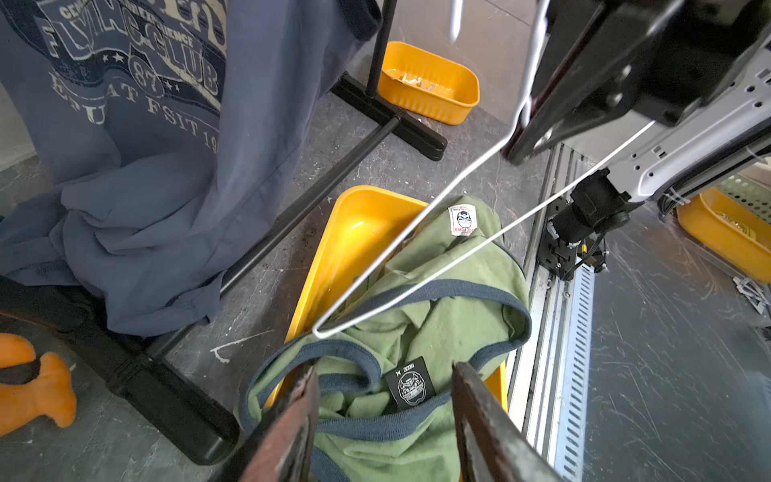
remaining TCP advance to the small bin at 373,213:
0.338m
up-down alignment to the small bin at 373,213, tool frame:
0.085m down
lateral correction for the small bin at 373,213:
0.018m to the left
